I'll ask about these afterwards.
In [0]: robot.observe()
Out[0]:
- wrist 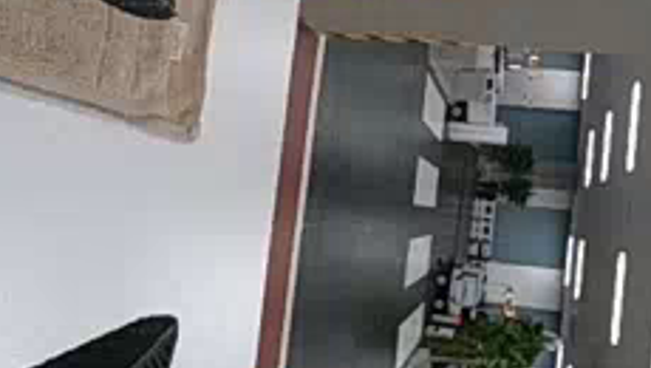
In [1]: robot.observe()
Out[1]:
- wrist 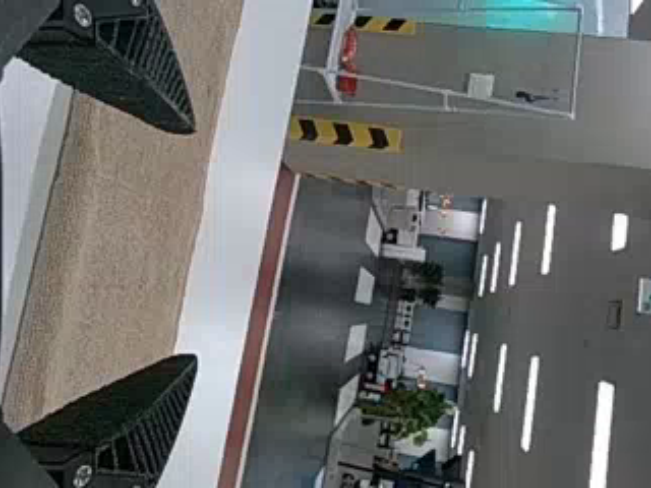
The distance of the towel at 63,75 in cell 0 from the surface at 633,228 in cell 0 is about 8.67 m.
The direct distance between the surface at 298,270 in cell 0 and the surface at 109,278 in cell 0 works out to 2.92 m.
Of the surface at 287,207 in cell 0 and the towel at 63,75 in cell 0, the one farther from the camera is the surface at 287,207 in cell 0.
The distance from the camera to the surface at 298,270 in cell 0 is 3.31 m.
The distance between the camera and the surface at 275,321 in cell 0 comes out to 3.07 m.
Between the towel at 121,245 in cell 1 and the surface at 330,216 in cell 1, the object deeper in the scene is the surface at 330,216 in cell 1.
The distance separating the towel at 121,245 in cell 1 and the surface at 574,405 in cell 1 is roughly 5.04 m.
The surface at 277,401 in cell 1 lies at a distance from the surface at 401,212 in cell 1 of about 5.82 m.
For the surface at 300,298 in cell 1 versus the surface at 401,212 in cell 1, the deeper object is the surface at 401,212 in cell 1.
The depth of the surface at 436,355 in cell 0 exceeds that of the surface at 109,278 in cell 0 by 8.14 m.
